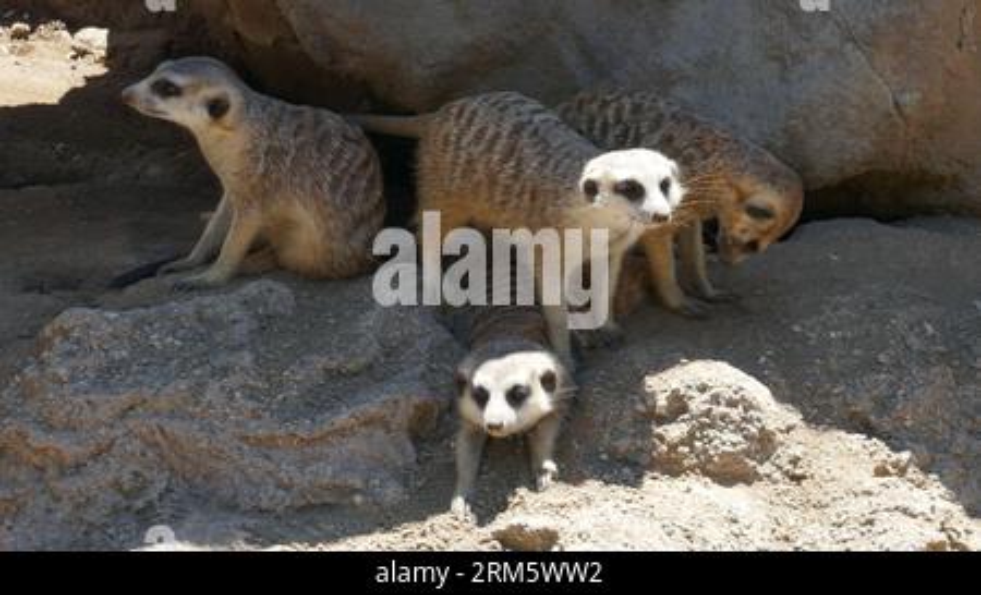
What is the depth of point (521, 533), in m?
3.217
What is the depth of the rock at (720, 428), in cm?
344.7
